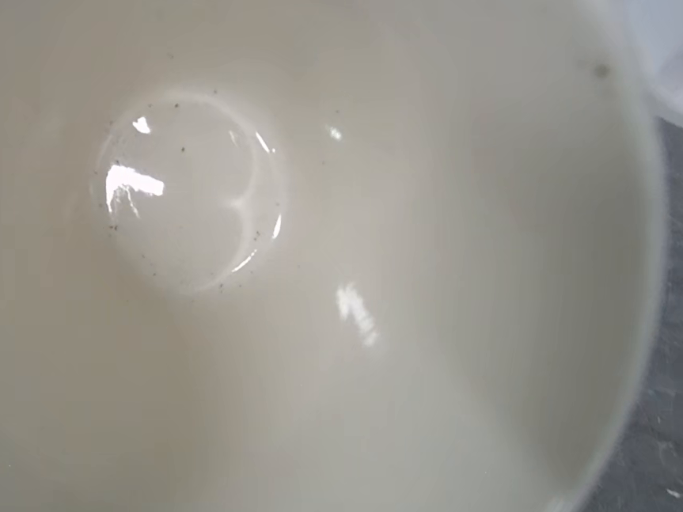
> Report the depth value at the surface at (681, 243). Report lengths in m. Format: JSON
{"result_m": 0.511}
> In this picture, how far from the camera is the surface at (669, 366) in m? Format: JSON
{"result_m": 0.456}
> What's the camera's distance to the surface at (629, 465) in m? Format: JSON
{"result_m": 0.413}
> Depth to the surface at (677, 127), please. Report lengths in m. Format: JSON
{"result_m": 0.570}
